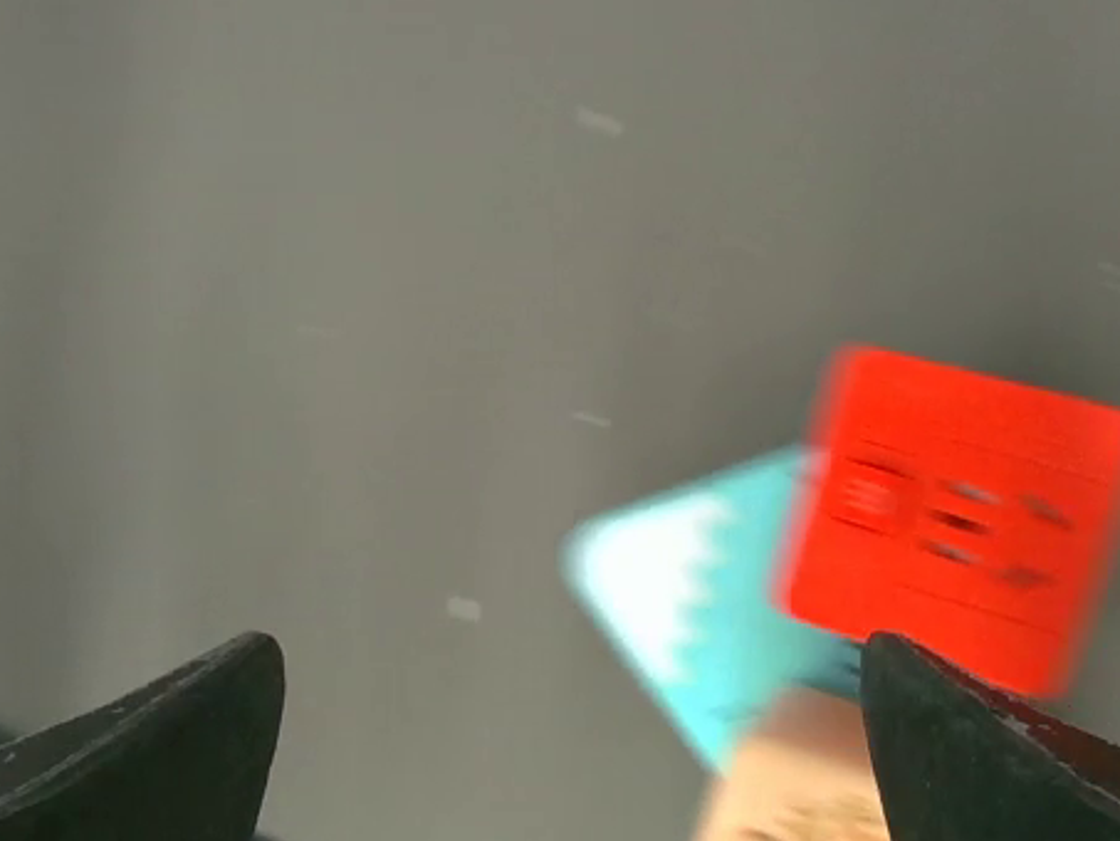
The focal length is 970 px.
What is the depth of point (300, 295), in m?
0.430
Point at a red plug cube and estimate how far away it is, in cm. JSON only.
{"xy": [958, 528], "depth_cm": 19.3}
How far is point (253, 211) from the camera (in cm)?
44.9
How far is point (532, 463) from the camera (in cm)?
36.1
